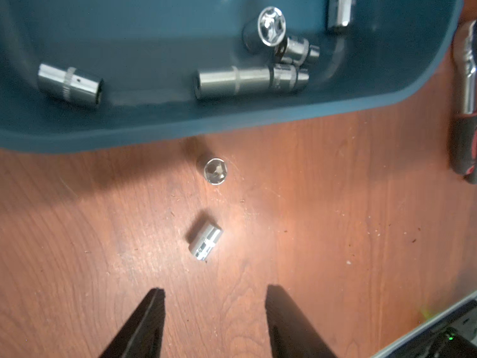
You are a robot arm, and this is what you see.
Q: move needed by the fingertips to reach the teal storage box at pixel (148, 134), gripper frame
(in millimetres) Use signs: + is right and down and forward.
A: (-26, -63, +14)
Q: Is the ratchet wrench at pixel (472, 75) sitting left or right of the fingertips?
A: right
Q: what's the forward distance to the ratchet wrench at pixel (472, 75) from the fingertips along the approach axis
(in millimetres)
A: 175
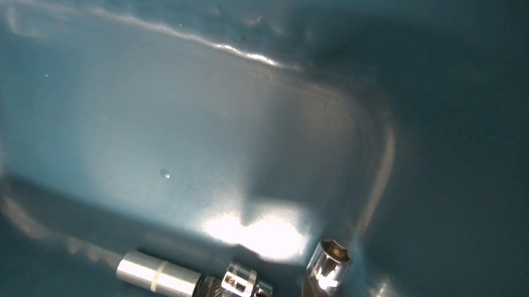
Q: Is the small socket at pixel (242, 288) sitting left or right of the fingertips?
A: left
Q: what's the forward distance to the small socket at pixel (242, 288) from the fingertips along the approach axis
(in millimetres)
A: 14
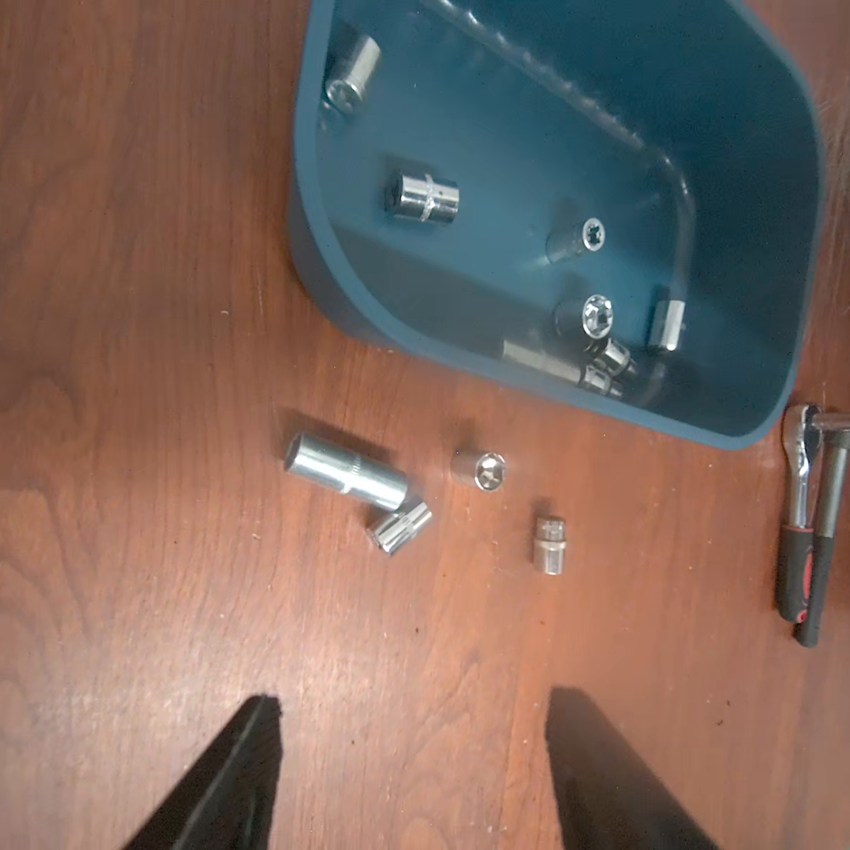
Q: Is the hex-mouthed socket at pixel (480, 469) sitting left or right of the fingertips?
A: right
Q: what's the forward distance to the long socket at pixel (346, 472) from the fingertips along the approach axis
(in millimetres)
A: 96
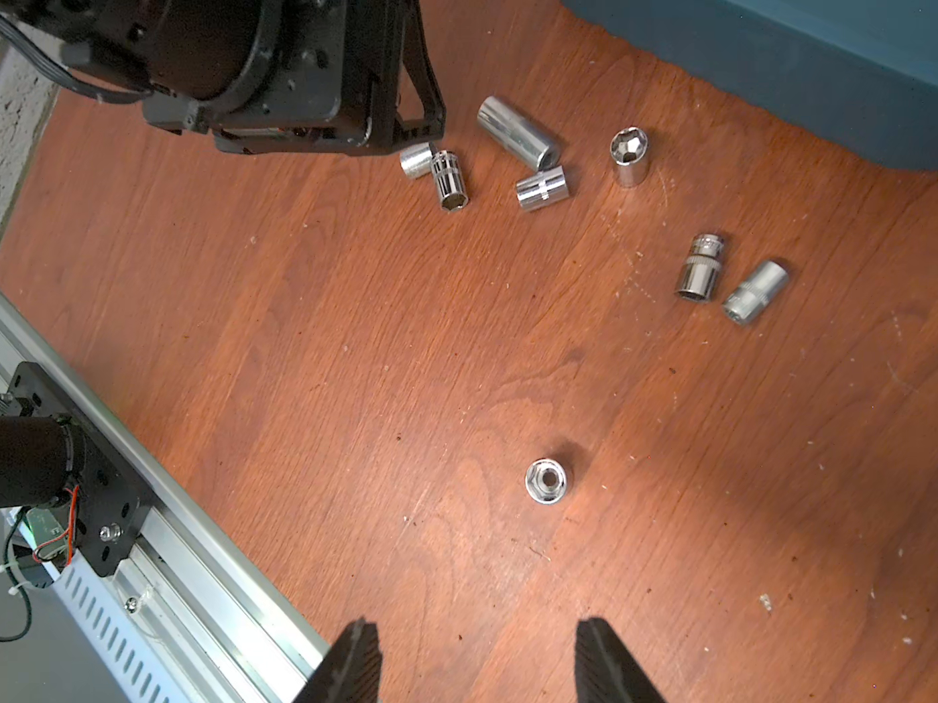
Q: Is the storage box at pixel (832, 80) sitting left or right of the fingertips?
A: right
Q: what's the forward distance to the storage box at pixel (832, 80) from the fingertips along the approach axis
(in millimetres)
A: 121
